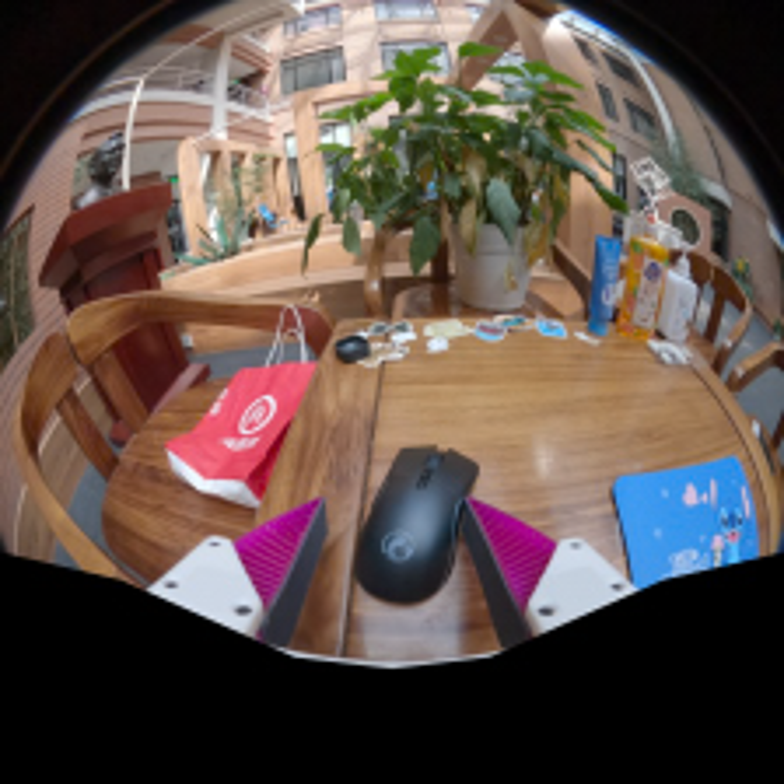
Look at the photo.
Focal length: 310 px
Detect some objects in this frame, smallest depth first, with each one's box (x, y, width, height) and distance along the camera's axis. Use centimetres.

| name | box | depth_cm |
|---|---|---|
| blue bottle | [588, 234, 32, 102] | 32.3 |
| sticker | [427, 336, 21, 18] | 39.6 |
| sticker | [476, 322, 32, 21] | 41.7 |
| sticker | [536, 318, 31, 22] | 42.0 |
| red paper bag | [164, 329, 151, 179] | 43.0 |
| sticker | [424, 318, 48, 22] | 43.1 |
| sticker | [494, 315, 38, 17] | 43.2 |
| wooden chair | [364, 231, 228, 91] | 100.9 |

